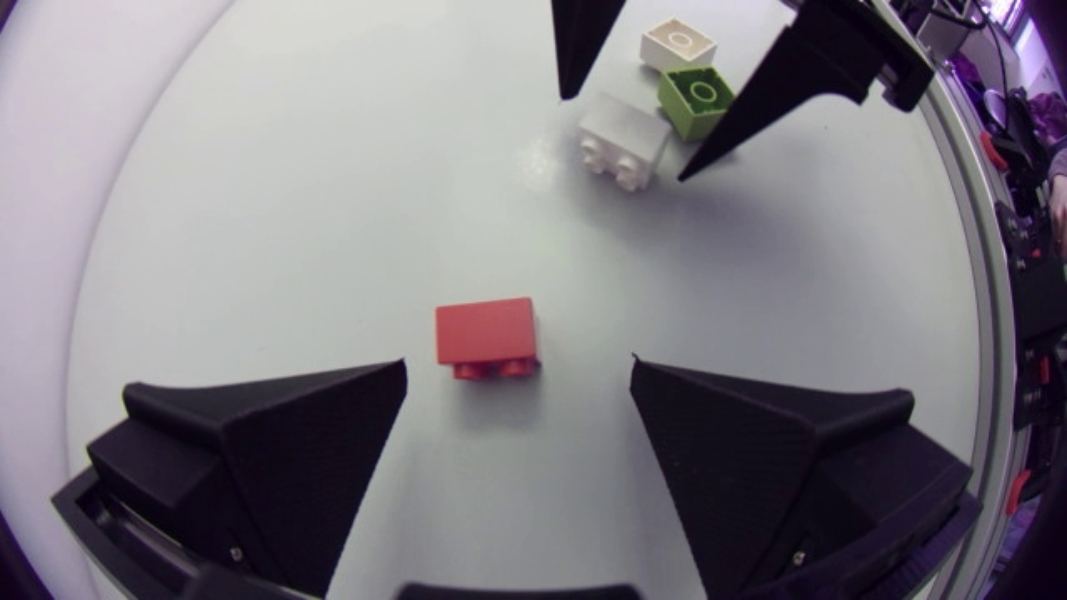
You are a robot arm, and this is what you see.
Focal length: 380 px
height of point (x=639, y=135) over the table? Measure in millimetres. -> 32
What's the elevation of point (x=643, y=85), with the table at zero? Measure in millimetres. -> 0
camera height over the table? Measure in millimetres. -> 145
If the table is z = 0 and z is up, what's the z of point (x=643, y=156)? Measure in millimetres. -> 31
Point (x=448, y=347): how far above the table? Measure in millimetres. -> 29
